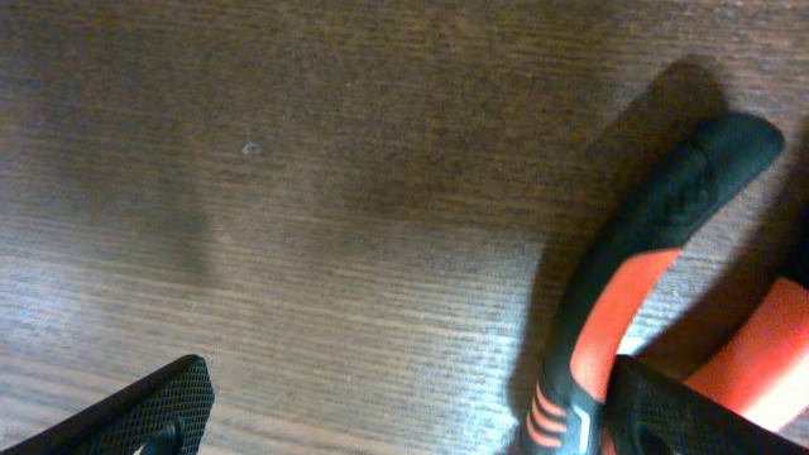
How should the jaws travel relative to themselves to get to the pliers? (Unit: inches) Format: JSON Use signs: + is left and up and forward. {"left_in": -3.0, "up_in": 0.3, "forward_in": -0.2}
